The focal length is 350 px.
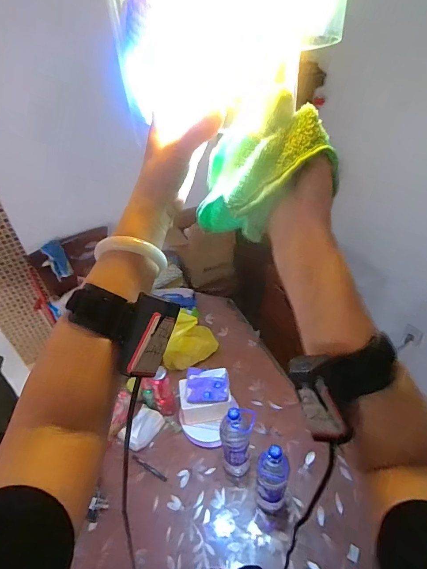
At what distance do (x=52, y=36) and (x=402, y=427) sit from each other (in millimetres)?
1678

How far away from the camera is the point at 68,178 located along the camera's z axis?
164.2 cm

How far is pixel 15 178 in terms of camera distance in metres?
1.54

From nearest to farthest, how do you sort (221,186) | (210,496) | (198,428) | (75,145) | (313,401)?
(313,401), (221,186), (210,496), (198,428), (75,145)

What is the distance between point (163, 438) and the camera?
1194 millimetres

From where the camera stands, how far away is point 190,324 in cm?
128.7

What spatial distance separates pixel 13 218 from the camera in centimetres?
160.7

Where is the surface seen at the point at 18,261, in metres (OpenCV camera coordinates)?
(-0.973, -0.113, 1.725)

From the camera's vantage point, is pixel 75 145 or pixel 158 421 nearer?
pixel 158 421

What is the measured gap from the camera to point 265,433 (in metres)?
1.23

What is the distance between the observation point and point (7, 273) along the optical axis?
1738mm

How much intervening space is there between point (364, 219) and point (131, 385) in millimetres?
1524

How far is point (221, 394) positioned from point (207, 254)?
3.397ft

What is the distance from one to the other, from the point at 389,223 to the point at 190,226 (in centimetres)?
106.8

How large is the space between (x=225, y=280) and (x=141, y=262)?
1.69 meters

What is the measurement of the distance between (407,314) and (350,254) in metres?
0.49

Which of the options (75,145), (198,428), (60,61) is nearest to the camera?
(198,428)

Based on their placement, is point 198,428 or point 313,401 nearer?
point 313,401

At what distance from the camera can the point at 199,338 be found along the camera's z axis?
137.1 cm

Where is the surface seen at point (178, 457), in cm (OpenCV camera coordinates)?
(-11.5, 56.5, 114.6)

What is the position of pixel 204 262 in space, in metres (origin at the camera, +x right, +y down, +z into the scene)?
(-0.054, -0.126, 2.015)

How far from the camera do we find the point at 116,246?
321 mm

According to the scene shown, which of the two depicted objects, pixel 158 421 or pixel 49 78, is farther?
pixel 49 78
